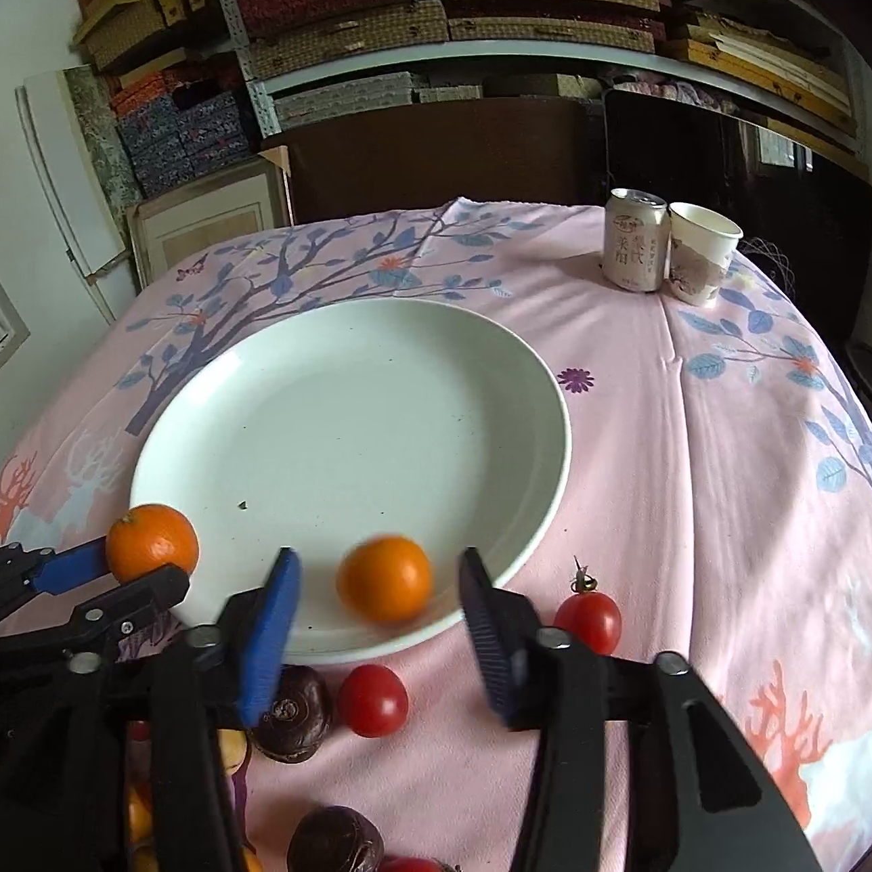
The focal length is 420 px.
<question>When the wrist drifts right in the image from above the paper cup, is it going away from or toward the smaller orange fruit at pixel column 385, row 578?</question>
<answer>away from</answer>
<question>If both were the same real size, which would look bigger in the photo: the paper cup or the smaller orange fruit at pixel column 385, row 578?</question>
<answer>the smaller orange fruit</answer>
<question>Which one, the paper cup or the smaller orange fruit at pixel column 385, row 578, is not the rightmost of the two?</question>
<answer>the smaller orange fruit</answer>
<question>Going from the top of the image toward the bottom, which do you get to later: the smaller orange fruit at pixel column 385, row 578 or the paper cup?</question>
<answer>the smaller orange fruit</answer>
<question>Which of the smaller orange fruit at pixel column 385, row 578 or the paper cup has the larger y coordinate if y increases downward in the image?</question>
<answer>the smaller orange fruit</answer>
